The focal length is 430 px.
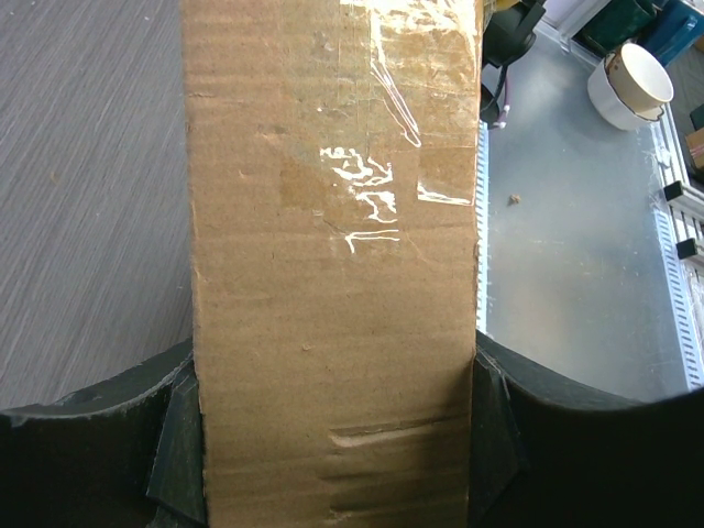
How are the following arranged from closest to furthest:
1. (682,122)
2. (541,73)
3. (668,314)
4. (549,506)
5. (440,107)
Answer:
1. (549,506)
2. (440,107)
3. (668,314)
4. (541,73)
5. (682,122)

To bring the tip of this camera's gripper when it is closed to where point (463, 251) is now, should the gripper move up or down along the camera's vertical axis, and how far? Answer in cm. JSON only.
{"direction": "up", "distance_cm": 2.2}

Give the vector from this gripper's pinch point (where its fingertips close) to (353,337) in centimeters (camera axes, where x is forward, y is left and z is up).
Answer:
(-5.7, -0.3, 0.3)

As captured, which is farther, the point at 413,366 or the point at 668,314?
the point at 668,314

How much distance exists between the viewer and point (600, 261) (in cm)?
58.9

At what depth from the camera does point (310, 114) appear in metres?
0.088

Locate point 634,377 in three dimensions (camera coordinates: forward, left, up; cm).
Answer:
(53.1, -34.9, -13.9)

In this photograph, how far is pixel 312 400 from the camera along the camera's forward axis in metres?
0.092

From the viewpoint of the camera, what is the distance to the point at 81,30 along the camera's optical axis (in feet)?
1.276

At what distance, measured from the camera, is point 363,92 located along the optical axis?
0.089m

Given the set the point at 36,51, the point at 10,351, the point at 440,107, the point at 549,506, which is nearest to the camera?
the point at 549,506

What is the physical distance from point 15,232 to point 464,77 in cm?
34.5

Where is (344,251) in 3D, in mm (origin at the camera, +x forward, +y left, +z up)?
(90, 2, 3)

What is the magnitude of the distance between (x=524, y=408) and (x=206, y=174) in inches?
2.89

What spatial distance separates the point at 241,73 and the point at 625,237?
696 millimetres

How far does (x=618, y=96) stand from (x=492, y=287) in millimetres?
454

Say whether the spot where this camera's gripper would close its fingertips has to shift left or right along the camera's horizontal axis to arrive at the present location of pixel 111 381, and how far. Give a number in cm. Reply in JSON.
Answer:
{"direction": "left", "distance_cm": 4.6}

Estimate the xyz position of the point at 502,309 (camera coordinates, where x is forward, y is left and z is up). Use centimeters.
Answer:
(48.0, -16.6, -4.8)

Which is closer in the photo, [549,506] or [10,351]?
[549,506]

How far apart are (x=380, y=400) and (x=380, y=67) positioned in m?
0.071

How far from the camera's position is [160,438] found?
7.6 centimetres

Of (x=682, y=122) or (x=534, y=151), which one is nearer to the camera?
(x=534, y=151)

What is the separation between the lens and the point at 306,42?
0.087 m

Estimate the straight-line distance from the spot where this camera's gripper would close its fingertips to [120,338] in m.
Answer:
0.237

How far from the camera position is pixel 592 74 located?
0.752m

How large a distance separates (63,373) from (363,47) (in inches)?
12.11

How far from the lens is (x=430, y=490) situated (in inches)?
3.92
